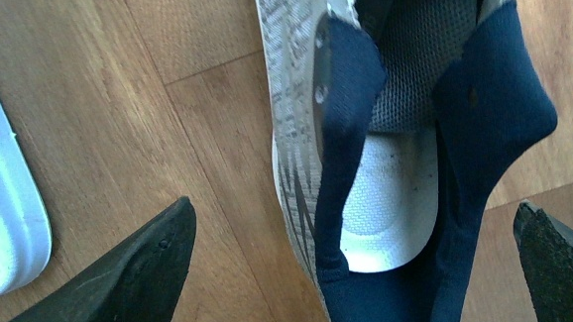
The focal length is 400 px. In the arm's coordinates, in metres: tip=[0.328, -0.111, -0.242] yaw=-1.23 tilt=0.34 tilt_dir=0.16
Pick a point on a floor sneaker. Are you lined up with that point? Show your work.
Floor sneaker: pixel (396, 83)
Going straight down, the gripper lands at: (348, 204)
Gap right in the picture ≈ 0.024 m
Gap up in the picture ≈ 0.030 m
Picture right, in the arm's axes = (cos(yaw), sin(yaw)) = (cos(-1.23), sin(-1.23)) = (0.334, -0.942)
Picture up, in the arm's axes = (-sin(yaw), cos(yaw)) = (0.942, 0.334)
Move = gap right · picture right + gap up · picture up = 0.024 · (0.334, -0.942) + 0.030 · (0.942, 0.334) = (0.036, -0.013) m
New position = tip + move = (0.328, -0.111) + (0.036, -0.013) = (0.364, -0.124) m
Distance to move = √(0.036² + (-0.013)²) = 0.038 m
Lined up (within 0.02 m)? 0.038 ≥ 0.02, so no
